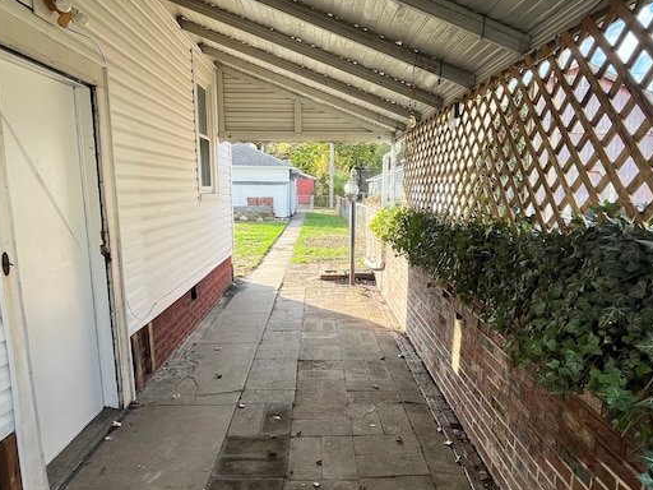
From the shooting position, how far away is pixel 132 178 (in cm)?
343

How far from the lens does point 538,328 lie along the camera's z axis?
5.33 ft

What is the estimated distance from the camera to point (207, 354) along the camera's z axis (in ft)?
14.4

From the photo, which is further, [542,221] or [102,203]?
[102,203]

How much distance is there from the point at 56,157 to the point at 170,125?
1.97 m

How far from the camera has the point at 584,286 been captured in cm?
146

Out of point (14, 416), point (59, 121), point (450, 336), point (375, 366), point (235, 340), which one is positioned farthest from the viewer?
point (235, 340)

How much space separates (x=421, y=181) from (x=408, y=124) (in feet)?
3.98

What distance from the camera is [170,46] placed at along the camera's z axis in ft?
14.8

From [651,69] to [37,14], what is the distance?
2.97 metres

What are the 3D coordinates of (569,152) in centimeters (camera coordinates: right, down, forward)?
(120, -45, 199)

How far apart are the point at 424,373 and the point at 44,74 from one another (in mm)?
3763

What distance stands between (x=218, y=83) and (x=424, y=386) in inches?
211

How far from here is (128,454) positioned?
2.66 meters

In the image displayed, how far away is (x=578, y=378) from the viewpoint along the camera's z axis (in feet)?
4.48

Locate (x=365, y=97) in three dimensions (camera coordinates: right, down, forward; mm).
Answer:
(490, -1832, 5128)

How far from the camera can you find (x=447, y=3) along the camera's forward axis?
245cm

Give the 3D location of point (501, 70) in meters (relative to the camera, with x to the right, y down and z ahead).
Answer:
(1.18, -1.17, 2.75)

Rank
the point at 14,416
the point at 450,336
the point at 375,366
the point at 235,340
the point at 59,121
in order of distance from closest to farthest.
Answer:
the point at 14,416 < the point at 59,121 < the point at 450,336 < the point at 375,366 < the point at 235,340

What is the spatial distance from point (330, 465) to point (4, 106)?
9.06 feet

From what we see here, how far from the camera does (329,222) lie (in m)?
20.4

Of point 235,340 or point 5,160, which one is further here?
point 235,340
